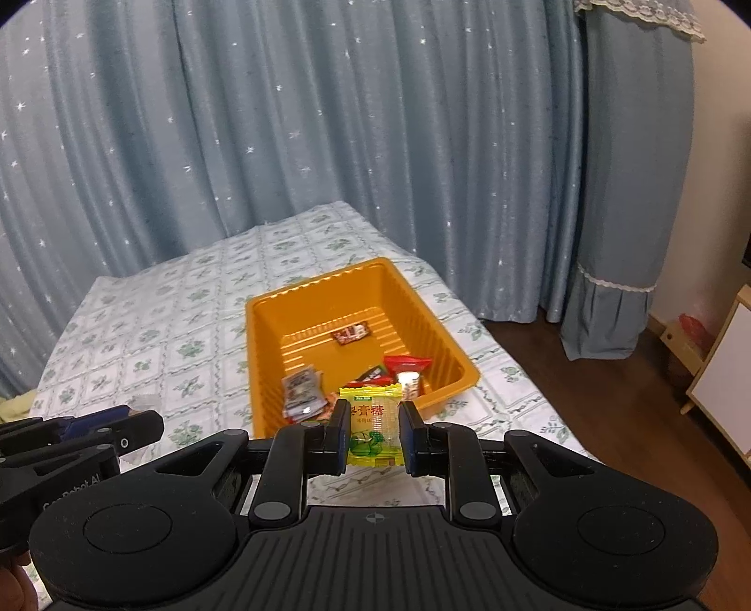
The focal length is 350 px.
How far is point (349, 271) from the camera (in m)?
0.507
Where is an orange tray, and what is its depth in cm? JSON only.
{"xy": [290, 325], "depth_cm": 50.8}
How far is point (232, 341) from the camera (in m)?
0.523
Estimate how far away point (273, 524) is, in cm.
5.4
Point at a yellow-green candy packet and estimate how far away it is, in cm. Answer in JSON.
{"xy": [374, 427], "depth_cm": 13.8}
